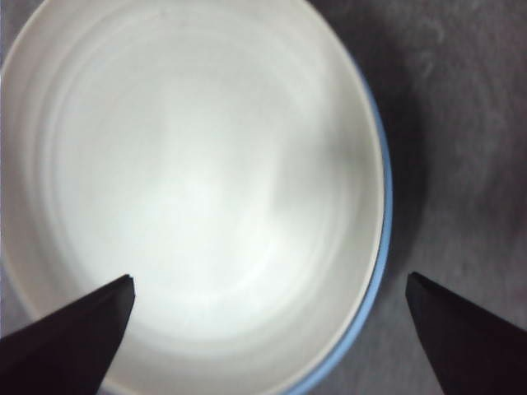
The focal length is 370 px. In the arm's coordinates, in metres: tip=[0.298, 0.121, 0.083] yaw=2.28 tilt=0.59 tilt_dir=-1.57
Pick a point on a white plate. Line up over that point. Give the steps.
White plate: pixel (198, 182)
Spot straight below the gripper: (321, 262)
Gap right in the picture ≈ -0.065 m
Gap up in the picture ≈ 0.036 m
Picture right, in the arm's axes = (cos(yaw), sin(yaw)) = (cos(2.28), sin(2.28)) = (-0.651, 0.759)
Picture up, in the arm's axes = (-sin(yaw), cos(yaw)) = (-0.759, -0.651)
Move = gap right × picture right + gap up × picture up = -0.065 × (-0.651, 0.759) + 0.036 × (-0.759, -0.651) = (0.015, -0.073) m
Goal = tip + move = (0.298, 0.121) + (0.015, -0.073) = (0.313, 0.048) m
Length of the move = √(0.015² + (-0.073)²) = 0.075 m
Already lined up (within 0.02 m)? 0.075 ≥ 0.02, so no
